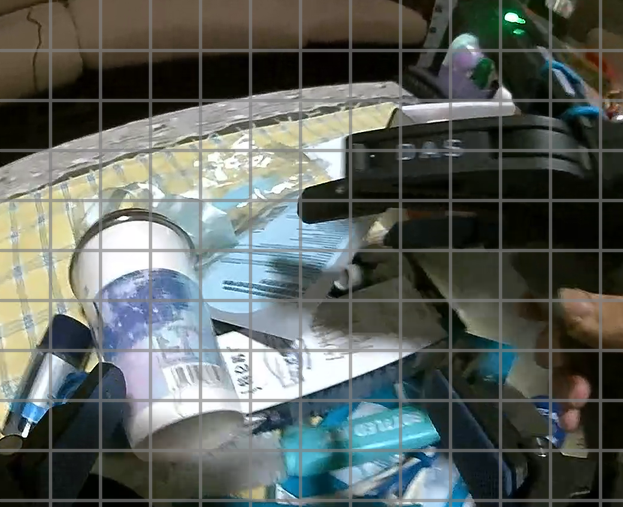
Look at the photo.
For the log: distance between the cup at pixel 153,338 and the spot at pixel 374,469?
133 mm or so.
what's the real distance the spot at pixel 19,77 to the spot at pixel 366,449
About 856 mm.
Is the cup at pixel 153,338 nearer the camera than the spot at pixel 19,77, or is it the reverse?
That would be the cup at pixel 153,338.
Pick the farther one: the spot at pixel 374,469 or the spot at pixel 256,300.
The spot at pixel 256,300 lies farther out.
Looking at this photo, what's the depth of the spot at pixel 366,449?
172 mm or so.
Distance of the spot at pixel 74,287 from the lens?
About 184 mm from the camera.
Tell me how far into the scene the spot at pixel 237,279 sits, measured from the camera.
It's 240 mm away.
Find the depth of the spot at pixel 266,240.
I'd estimate 271 mm.
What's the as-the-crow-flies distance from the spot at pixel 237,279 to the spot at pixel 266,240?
Just about 43 mm.
